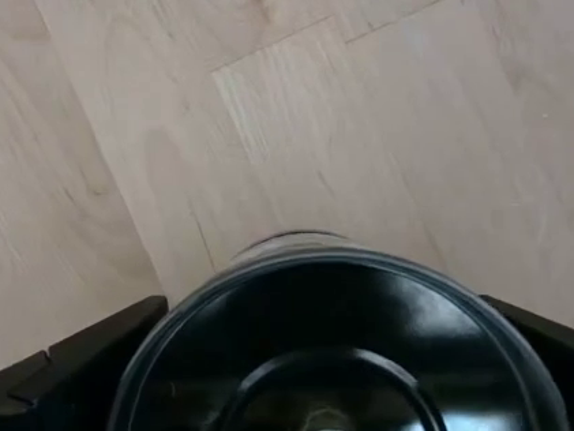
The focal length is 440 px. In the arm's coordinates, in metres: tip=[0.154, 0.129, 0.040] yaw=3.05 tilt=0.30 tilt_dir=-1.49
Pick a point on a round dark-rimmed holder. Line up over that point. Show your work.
Round dark-rimmed holder: at (333, 358)
Where the gripper would land: (315, 310)
Error right in the picture ≈ 0.001 m
Error up in the picture ≈ 0.001 m
Picture right, in the arm's axes = (cos(yaw), sin(yaw)) = (cos(3.05), sin(3.05)) = (-0.996, 0.091)
Picture up, in the arm's axes = (-sin(yaw), cos(yaw)) = (-0.091, -0.996)
Move = error right * picture right + error up * picture up = 0.001 * (-0.996, 0.091) + 0.001 * (-0.091, -0.996) = (-0.001, -0.001) m
Target = tip + move = (0.154, 0.129) + (-0.001, -0.001) = (0.153, 0.128) m
Distance to move = sqrt((-0.001)^2 + (-0.001)^2) = 0.001 m
Lined up to begin with (within 0.02 m)? 0.001 < 0.02, so yes
